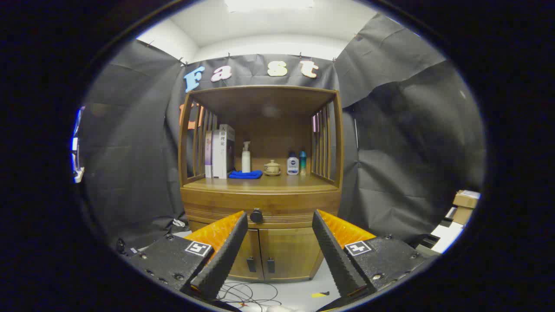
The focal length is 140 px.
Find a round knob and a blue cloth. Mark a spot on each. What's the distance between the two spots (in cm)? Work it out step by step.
Round knob: pixel (257, 213), depth ~ 35.6 cm
Blue cloth: pixel (237, 174), depth ~ 59.9 cm
Gap in the image plane ~ 15.8 cm
Depth gap = 59.9 - 35.6 = 24.3 cm
Distance = sqrt(gap in the image plane**2 + depth gap**2) = sqrt(15.8**2 + 24.3**2) = 29.0 cm
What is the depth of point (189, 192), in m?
0.37
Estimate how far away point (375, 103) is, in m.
0.76
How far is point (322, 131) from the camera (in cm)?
58.4
